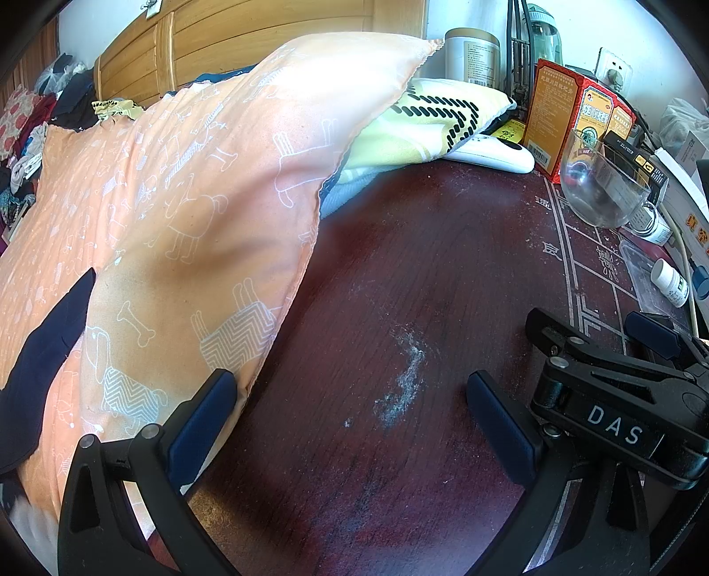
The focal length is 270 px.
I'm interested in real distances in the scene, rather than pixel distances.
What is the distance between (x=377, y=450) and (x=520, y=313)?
0.265 ft

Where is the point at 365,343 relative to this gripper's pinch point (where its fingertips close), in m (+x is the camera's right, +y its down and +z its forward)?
(0.006, -0.018, -0.028)

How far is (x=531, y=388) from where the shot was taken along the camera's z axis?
0.278 ft

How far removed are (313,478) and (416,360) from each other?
0.056m

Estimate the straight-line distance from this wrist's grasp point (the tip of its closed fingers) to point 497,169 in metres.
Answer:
0.178

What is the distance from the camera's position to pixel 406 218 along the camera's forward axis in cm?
14.0

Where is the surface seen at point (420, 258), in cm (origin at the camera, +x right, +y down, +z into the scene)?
(3.3, -1.8, 12.3)

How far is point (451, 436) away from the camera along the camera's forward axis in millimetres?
81

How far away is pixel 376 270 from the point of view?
0.121 meters

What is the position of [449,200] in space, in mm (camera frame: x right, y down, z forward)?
(59, -58, 148)

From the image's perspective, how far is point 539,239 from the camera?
0.128m

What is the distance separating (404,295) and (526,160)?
158 millimetres

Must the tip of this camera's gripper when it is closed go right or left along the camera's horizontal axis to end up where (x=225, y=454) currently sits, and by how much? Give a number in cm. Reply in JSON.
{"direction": "left", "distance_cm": 4.4}

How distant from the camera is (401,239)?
131 millimetres

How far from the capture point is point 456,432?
0.081 metres

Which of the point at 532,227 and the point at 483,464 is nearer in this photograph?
the point at 483,464

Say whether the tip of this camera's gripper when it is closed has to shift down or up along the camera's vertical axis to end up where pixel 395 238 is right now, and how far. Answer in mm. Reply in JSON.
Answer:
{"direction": "up", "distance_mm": 64}

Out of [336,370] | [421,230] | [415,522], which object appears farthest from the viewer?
[421,230]

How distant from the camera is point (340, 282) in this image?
11.9 centimetres

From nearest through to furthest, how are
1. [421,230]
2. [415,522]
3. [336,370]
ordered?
[415,522], [336,370], [421,230]

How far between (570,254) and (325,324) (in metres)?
0.144

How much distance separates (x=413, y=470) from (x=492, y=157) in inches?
7.75

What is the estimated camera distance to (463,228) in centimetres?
13.3

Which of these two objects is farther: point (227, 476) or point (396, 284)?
point (396, 284)

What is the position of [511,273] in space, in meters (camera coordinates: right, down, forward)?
(0.077, -0.011, 0.114)

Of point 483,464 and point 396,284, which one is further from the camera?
point 396,284
